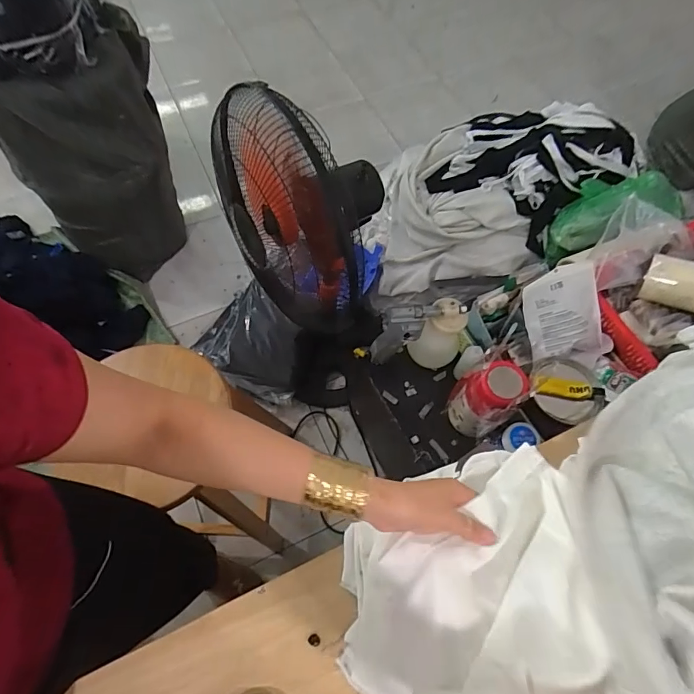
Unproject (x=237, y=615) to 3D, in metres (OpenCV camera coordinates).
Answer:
(-0.118, 0.289, 0.477)

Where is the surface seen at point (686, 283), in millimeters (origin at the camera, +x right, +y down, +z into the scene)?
(652, -121, 850)

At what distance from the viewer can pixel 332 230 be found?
0.82m

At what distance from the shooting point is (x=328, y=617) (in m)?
0.47

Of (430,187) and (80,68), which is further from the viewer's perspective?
(430,187)

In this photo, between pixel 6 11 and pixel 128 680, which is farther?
pixel 6 11

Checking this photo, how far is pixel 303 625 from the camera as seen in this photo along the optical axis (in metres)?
0.47

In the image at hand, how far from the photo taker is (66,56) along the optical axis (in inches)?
40.10

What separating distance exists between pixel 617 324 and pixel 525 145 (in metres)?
0.59

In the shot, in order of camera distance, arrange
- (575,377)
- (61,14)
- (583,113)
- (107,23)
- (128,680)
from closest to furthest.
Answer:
(128,680), (575,377), (61,14), (107,23), (583,113)

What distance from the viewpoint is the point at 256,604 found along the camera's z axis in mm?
481

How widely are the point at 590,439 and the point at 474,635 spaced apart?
275 millimetres

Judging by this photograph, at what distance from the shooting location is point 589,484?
47.0 centimetres

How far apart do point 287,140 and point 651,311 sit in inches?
30.63

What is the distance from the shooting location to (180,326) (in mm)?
1531

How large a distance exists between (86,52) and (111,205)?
1.142 ft

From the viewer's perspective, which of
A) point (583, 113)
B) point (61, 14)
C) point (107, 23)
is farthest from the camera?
point (583, 113)

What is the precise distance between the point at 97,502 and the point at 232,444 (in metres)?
0.25

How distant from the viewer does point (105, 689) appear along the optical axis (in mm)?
444

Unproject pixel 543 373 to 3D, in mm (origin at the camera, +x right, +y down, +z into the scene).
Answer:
(381, 52, 859)

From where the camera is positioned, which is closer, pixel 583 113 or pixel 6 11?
pixel 6 11

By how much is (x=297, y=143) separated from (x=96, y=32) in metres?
0.93

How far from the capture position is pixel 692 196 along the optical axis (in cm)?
178.2
